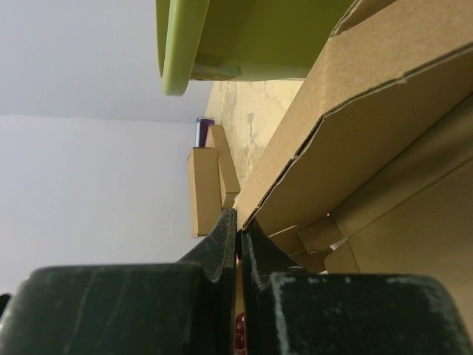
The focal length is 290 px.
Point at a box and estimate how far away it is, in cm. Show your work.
Location: (202, 170)
Endpoints: (189, 192), (219, 190)
Span in the image = √((219 − 189)² + (192 − 190)²) = 30 px
True span ≈ 6.5 cm
Depth = focal length × true span / span in the image = 290 × 6.5 / 30 = 62.8 cm
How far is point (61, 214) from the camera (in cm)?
72.1
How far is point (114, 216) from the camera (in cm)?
75.5
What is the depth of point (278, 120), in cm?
40.7
